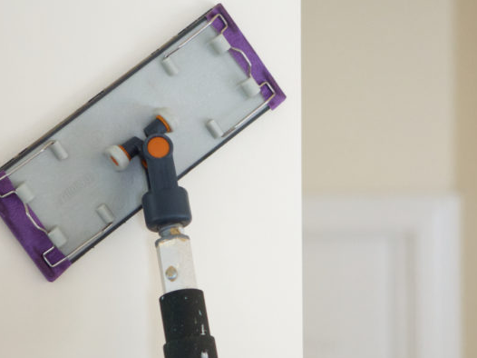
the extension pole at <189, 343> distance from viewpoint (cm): 62.9
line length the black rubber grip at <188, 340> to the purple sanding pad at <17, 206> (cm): 17.2
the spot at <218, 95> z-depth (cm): 73.6
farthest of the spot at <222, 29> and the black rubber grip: spot at <222, 29>
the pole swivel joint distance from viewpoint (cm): 66.3
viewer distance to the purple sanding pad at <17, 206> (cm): 69.2
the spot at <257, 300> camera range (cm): 73.7
